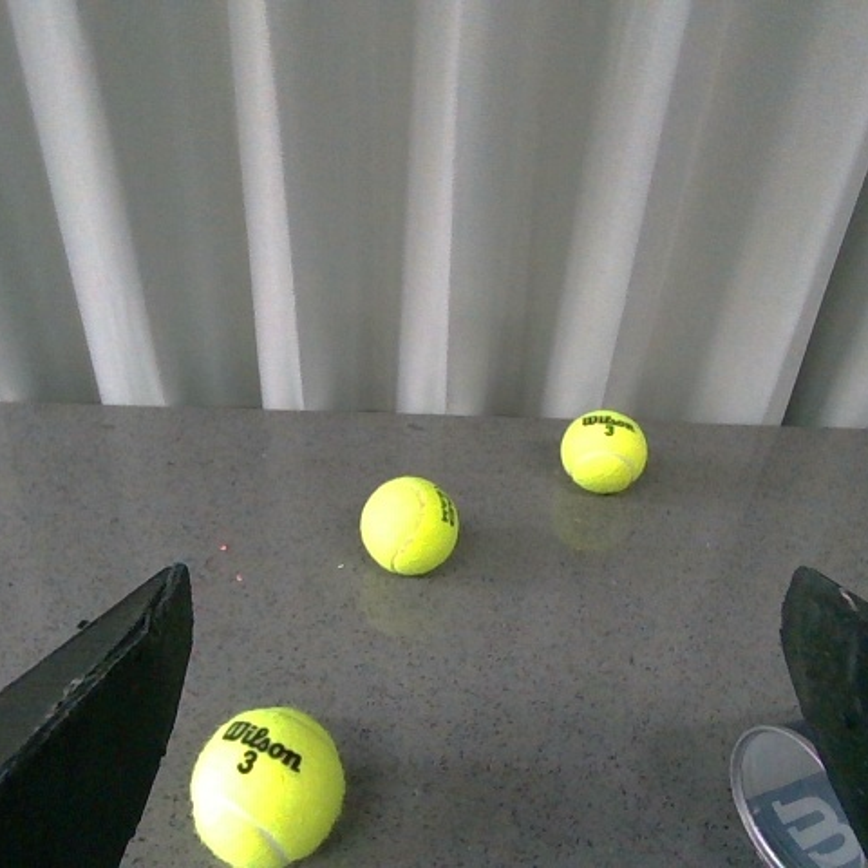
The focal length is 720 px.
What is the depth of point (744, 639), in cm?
47.4
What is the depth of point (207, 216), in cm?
63.4
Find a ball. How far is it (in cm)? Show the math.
Pixel: (268, 773)
Edge pixels: (190, 787), (344, 787)
Span in pixels = 344 - 190 = 154 px
True span ~ 6.8 cm
Distance from the camera = focal length * true span / span in pixels = 720 * 6.8 / 154 = 31.8 cm
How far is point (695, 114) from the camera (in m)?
0.576
